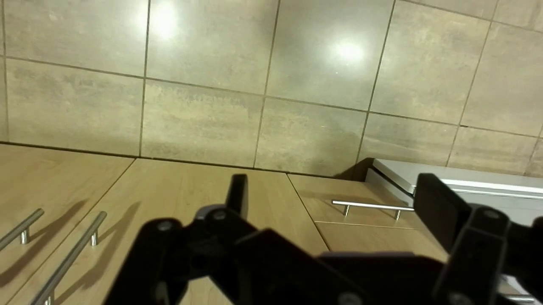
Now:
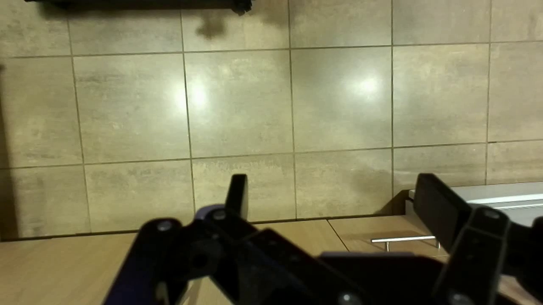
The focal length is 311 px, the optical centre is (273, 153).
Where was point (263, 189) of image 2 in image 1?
[223, 130]
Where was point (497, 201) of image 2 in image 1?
[454, 183]
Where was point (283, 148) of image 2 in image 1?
[254, 88]
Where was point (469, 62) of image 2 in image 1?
[466, 36]
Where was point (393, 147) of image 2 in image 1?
[368, 111]
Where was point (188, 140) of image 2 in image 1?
[144, 55]
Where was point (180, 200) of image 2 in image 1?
[124, 124]
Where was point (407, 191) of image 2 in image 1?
[372, 159]
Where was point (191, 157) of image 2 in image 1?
[144, 76]
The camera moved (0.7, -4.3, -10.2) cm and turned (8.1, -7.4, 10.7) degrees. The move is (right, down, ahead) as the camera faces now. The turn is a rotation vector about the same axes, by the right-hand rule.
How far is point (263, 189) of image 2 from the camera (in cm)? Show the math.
In image 1: (223, 130)
Lens distortion: small
Corrected for the turn = (223, 130) rotated by (-8.1, 7.4, -10.7) degrees = (264, 180)
Shift in y = 180 − 189 = -9 px, too small to triangulate
Depth ≈ 109.2 cm
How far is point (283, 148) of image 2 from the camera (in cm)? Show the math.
In image 1: (254, 88)
Lens distortion: small
Corrected for the turn = (254, 88) rotated by (-8.1, 7.4, -10.7) degrees = (287, 134)
Shift in y = 134 − 148 = -14 px
Pixels from centre = 134 − 153 = -19 px
Depth = (focal length × move down − pixels from centre × move ahead) ÷ shift = (311 × (-4.3) − (-19) × (-10.2)) ÷ (-14) = (-1337.3 − 193.8) ÷ (-14) = -1531.1 ÷ (-14) = 109.4 cm
